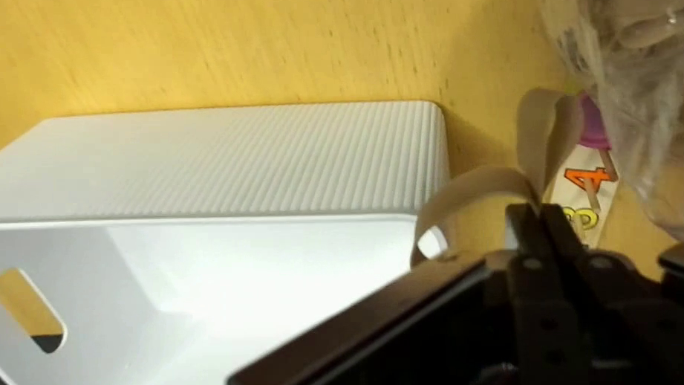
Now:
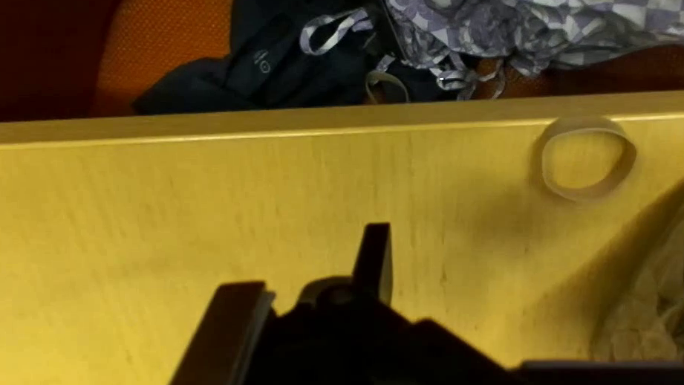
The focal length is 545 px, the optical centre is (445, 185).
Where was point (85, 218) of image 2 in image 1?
out of view
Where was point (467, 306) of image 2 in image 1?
out of view
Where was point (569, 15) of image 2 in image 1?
out of view
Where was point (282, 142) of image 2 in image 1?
out of view
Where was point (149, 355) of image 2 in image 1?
[220, 60]
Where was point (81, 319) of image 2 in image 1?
[170, 30]
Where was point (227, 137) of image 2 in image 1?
out of view
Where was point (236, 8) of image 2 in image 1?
out of view
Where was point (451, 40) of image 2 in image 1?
out of view
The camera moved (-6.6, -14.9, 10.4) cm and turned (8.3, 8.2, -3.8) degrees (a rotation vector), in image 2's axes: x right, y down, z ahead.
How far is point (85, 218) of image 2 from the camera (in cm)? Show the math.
In image 1: out of view, so can't triangulate
Estimated depth ≈ 26.7 cm
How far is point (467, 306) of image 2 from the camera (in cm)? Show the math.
In image 1: out of view, so can't triangulate
Estimated depth ≈ 29.6 cm
